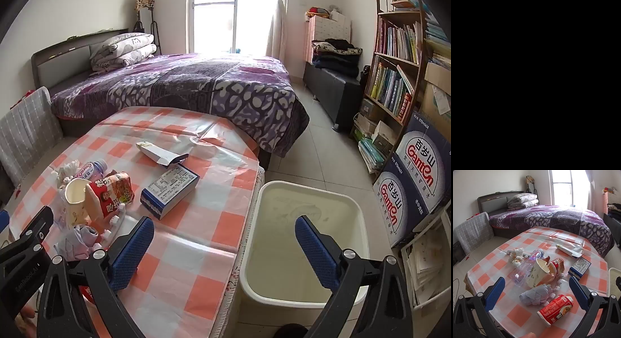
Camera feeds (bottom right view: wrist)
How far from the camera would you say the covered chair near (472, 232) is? 94.7 cm
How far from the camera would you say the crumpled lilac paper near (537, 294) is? 18.4 cm
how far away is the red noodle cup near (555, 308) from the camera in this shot 15.5 cm
